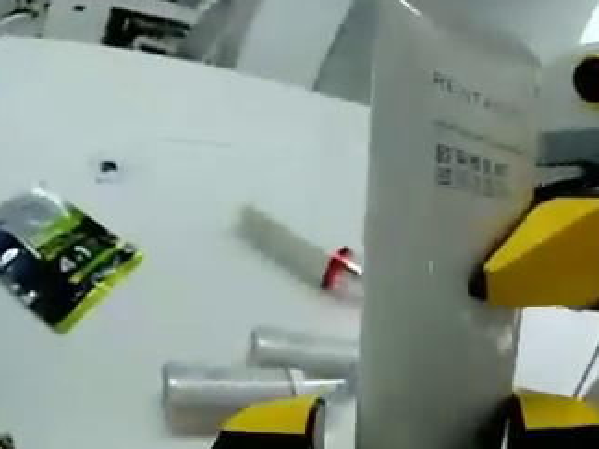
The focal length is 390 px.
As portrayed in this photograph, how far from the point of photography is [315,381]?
0.810 feet

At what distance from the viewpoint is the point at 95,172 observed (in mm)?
412

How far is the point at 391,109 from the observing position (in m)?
0.082

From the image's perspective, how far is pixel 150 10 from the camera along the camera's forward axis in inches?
83.69

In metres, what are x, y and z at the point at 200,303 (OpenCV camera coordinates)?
(-0.083, 0.063, 0.311)

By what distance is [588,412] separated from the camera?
68 mm

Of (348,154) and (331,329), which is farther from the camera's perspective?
(348,154)

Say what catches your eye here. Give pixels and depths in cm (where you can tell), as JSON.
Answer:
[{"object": "red-capped tube", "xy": [294, 244], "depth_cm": 38.5}, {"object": "white table", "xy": [39, 106]}]

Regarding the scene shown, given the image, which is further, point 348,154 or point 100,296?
point 348,154

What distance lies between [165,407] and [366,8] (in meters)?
3.707

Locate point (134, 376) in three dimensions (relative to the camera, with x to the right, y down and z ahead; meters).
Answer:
(-0.116, 0.097, 0.232)

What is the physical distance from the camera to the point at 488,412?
0.276 feet

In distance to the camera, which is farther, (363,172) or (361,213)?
(363,172)

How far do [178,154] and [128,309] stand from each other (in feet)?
0.973

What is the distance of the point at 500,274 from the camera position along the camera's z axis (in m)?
0.075

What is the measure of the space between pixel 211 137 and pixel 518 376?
551mm

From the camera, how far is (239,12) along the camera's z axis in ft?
9.184

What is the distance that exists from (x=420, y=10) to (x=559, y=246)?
0.065 meters
